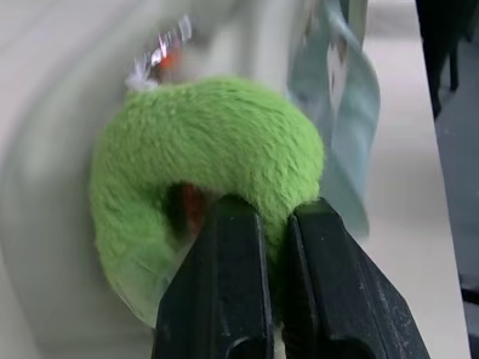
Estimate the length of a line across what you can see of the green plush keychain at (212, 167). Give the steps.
Real span ≈ 5.0 cm
Endpoints: (95, 238), (302, 114)
Span in the image = √((302 − 95)² + (238 − 114)²) = 241 px
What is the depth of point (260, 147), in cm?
8.4
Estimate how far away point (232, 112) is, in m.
0.09
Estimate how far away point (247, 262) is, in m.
0.07
